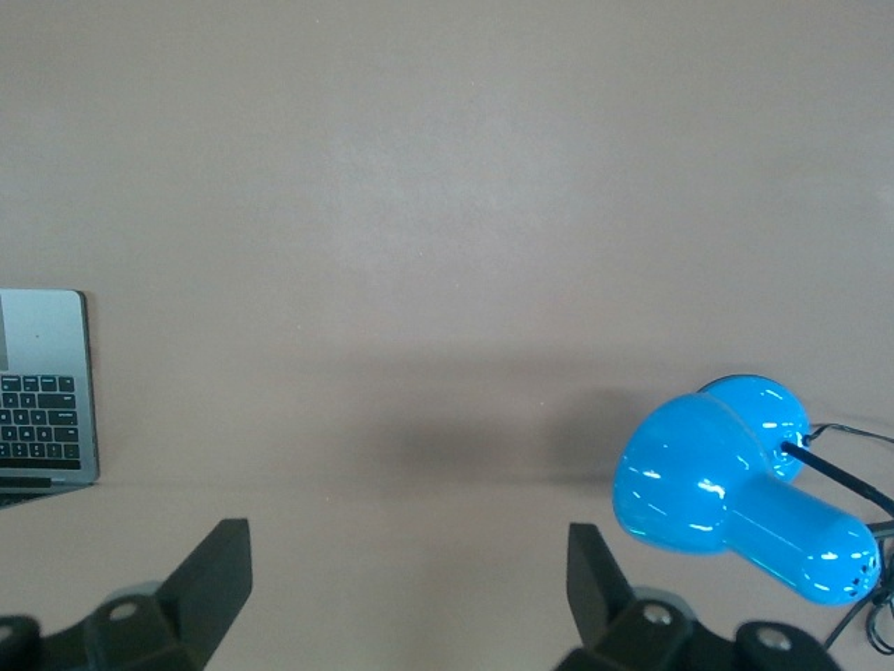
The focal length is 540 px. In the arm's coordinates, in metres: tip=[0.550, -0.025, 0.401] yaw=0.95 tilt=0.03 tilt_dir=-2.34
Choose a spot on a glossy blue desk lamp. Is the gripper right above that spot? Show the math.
Glossy blue desk lamp: pixel (739, 484)
Going straight down, the gripper lands at: (448, 351)
Gap right in the image: about 0.187 m
Gap up in the image: about -0.052 m
Image right, in the arm's axes = (cos(yaw), sin(yaw)) = (cos(0.95), sin(0.95)) = (0.582, 0.813)
Image up, in the arm's axes = (-sin(yaw), cos(yaw)) = (-0.813, 0.582)
Move = gap right * image right + gap up * image up = 0.187 * (0.582, 0.813) + (-0.052) * (-0.813, 0.582) = (0.151, 0.122) m
New position = tip + move = (0.550, -0.025) + (0.151, 0.122) = (0.701, 0.097) m
Distance to move = sqrt(0.151^2 + 0.122^2) = 0.194 m
Lined up (within 0.02 m)? 0.194 >= 0.02, so no
